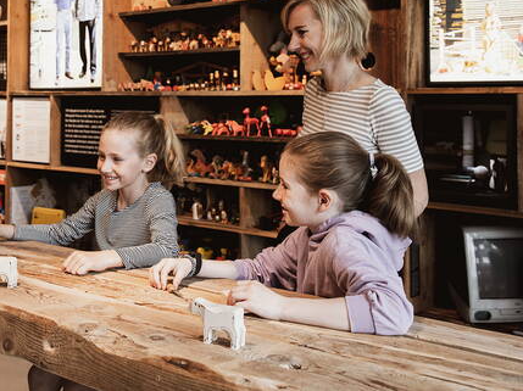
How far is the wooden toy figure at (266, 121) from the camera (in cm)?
394.9
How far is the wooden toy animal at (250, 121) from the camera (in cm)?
398.9
